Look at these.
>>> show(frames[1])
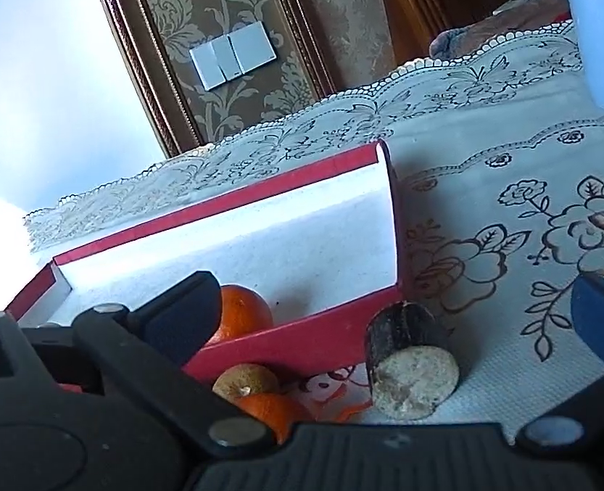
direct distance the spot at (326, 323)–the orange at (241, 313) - 48 mm
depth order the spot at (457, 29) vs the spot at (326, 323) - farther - the spot at (457, 29)
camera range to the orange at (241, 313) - 250 mm
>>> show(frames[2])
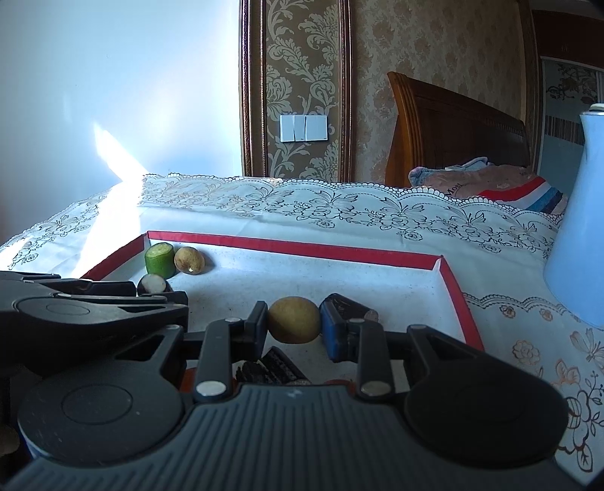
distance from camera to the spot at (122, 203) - 493 mm
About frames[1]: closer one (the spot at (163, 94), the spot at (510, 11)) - the spot at (163, 94)
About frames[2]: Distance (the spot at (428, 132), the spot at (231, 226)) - 1033 mm
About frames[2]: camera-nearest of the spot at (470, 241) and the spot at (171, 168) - the spot at (470, 241)
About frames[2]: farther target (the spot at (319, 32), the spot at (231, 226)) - the spot at (319, 32)
